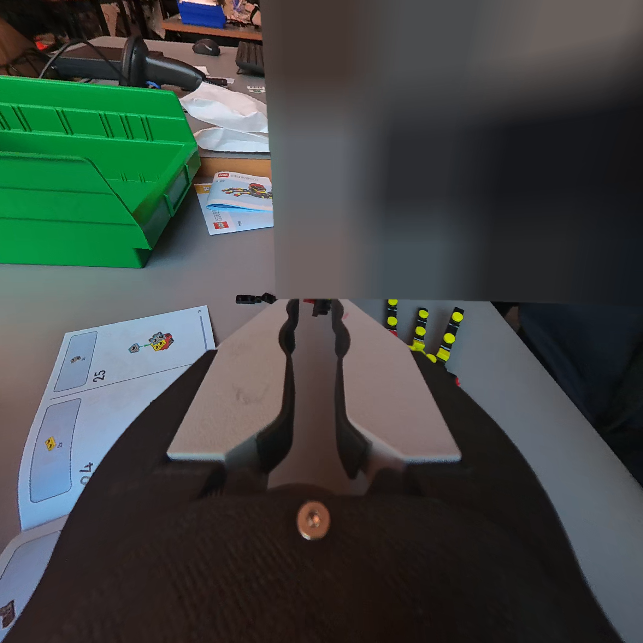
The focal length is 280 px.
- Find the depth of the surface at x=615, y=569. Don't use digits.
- one hundred fifty-one millimetres
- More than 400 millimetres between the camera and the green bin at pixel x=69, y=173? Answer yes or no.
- no
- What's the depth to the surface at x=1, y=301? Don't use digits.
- two hundred twenty-seven millimetres
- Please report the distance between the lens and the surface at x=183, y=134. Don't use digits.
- three hundred fifty-one millimetres
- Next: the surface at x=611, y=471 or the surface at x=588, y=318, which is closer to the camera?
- the surface at x=611, y=471
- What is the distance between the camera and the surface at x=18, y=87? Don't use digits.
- three hundred ten millimetres
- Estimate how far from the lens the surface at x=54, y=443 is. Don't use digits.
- one hundred fifty-four millimetres
